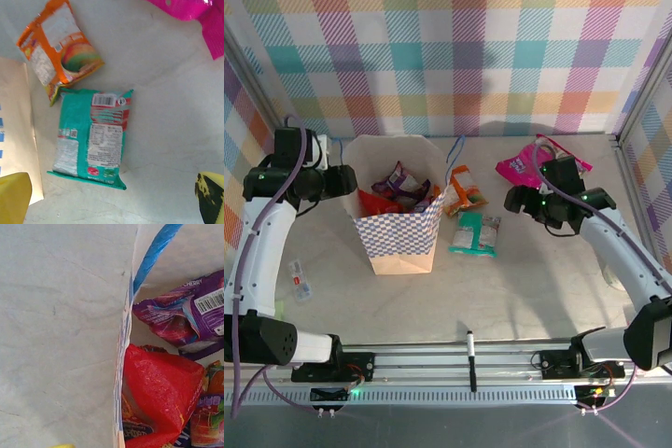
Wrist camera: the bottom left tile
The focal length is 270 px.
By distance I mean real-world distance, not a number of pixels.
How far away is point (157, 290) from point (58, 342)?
14.7 cm

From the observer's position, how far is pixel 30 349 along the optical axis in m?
0.367

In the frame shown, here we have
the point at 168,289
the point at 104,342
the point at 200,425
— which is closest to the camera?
the point at 200,425

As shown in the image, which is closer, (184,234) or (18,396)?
(184,234)

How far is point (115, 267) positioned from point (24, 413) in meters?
0.236

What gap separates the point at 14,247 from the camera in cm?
40.2

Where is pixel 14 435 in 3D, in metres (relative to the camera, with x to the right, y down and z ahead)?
(-0.117, 0.120, 0.338)

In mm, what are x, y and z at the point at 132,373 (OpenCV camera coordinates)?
(17, 31, 226)

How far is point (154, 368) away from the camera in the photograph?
0.224 metres

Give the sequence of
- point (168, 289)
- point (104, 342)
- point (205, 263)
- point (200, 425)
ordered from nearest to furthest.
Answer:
point (205, 263)
point (200, 425)
point (168, 289)
point (104, 342)

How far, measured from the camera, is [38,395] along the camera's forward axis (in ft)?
1.158

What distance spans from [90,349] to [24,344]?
0.084 metres

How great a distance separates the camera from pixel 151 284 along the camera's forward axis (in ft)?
1.026

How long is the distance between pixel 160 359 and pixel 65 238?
0.263 meters

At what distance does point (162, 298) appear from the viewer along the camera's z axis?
0.294 m

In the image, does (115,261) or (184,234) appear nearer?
(184,234)

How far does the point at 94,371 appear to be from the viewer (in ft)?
1.208

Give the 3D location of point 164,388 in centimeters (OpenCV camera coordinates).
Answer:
(4.4, 4.4, 22.3)

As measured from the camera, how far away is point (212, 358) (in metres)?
0.385

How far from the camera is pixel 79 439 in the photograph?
34.3cm

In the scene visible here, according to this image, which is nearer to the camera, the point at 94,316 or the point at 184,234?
the point at 184,234

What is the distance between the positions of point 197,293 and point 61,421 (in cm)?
22.5

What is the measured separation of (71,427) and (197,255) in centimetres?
25.0
